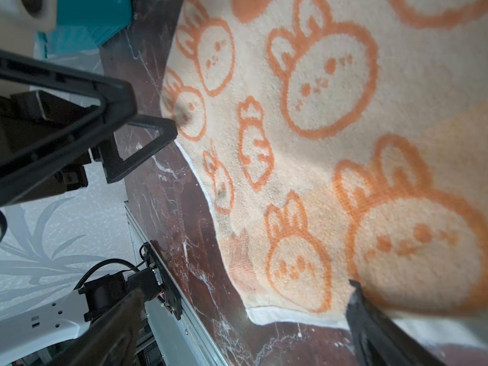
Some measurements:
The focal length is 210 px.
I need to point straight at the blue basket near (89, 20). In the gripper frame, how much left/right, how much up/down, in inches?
Move the gripper 7.0 inches left and 5.5 inches up.
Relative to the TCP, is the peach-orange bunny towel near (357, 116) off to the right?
Yes
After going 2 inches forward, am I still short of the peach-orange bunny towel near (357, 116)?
No
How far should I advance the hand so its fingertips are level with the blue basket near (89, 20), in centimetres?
24.1 centimetres along the approach axis.
